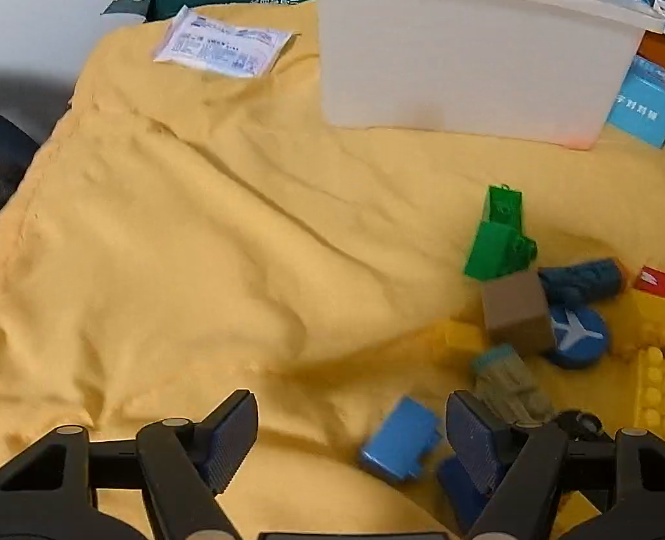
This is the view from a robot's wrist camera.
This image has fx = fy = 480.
**Question:** depth from camera for the white plastic bin at (472, 27)
Roughly is fine. Spell it out.
**Answer:** twenty-nine centimetres

**Question:** Estimate how far pixel (72, 61) lies from the yellow cloth at (197, 247) in the physical scene. Roughly is fine. Spell it out.
**Answer:** sixty-nine centimetres

**Question:** Please report the distance between the lens and the brown cube at (518, 311). Roughly is fine. Spell it out.
**Answer:** twenty-one centimetres

**Question:** what depth is the blue airplane disc at (576, 337) at
Roughly is fine. Spell it out.
**Answer:** twenty-two centimetres

**Question:** What's the camera's distance to the yellow cloth at (197, 247)? Roughly is fine. Spell it out.
**Answer:** twenty-six centimetres

**Question:** Is the blue carton at (646, 104) further away from the camera than the blue block at (401, 447)?
**Answer:** yes

**Question:** Is it pixel (136, 149) or the paper packet at (223, 46) that's farther from the camera?
**Answer:** the paper packet at (223, 46)

